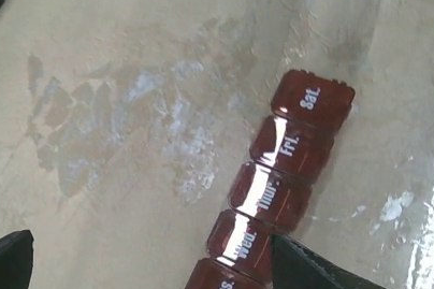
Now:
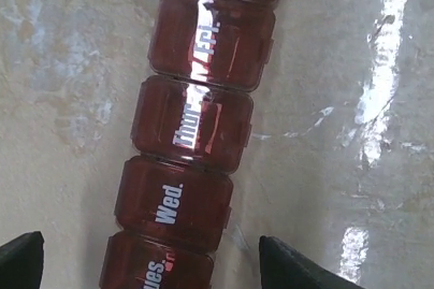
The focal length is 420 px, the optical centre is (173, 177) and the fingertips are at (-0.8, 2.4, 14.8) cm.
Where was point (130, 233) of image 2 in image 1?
[213, 259]
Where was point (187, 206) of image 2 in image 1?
[256, 249]
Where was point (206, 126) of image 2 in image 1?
[279, 199]
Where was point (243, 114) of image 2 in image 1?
[304, 196]
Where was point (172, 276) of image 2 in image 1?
out of view
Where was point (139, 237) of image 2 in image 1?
[219, 263]
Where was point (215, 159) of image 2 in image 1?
[281, 220]
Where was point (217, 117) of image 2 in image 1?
[287, 196]
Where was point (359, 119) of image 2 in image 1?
[383, 218]
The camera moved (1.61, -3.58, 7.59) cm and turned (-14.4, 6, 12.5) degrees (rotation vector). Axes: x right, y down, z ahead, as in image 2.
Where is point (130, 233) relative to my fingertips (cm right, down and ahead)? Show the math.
Match in image 1: (213, 259)
Lens distortion: small
Corrected for the turn = (213, 259) rotated by (14.4, -6, -12.5) degrees = (174, 147)
Parallax in y = 147 - 233 = -86 px
Pixels from centre = 147 - 177 = -30 px
Depth = (focal length * move down - pixels from centre * move ahead) / parallax = (420 * (-3.58) - (-30) * 7.59) / (-86) = (-1503.6 - (-227.7)) / (-86) = -1275.9 / (-86) = 14.8 cm
Right of the camera = (x - centre x) * depth / focal length = (130 - 173) * 14.8 / 420 = -1.5 cm
Down from the camera = (y - centre y) * depth / focal length = (233 - 177) * 14.8 / 420 = 2.0 cm
Offset = (right, down, depth) - fingertips = (-1.5, 2.0, 14.8) - (-0.8, 2.4, 14.8) = (-0.7, -0.4, 0.0) cm
If I closed now, would that point be between the fingertips? yes
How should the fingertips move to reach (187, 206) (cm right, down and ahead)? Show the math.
Match in image 1: (256, 249)
Lens distortion: small
Corrected for the turn = (256, 249) rotated by (14.4, -6, -12.5) degrees = (213, 129)
Parallax in y = 129 - 206 = -77 px
Pixels from centre = 129 - 177 = -48 px
Depth = (focal length * move down - pixels from centre * move ahead) / parallax = (420 * (-3.58) - (-48) * 7.59) / (-77) = (-1503.6 - (-364.32)) / (-77) = -1139.28 / (-77) = 14.8 cm
Right of the camera = (x - centre x) * depth / focal length = (187 - 173) * 14.8 / 420 = 0.5 cm
Down from the camera = (y - centre y) * depth / focal length = (206 - 177) * 14.8 / 420 = 1.0 cm
Offset = (right, down, depth) - fingertips = (0.5, 1.0, 14.8) - (-0.8, 2.4, 14.8) = (1.3, -1.4, 0.0) cm
If I closed now, would that point be between the fingertips? maybe
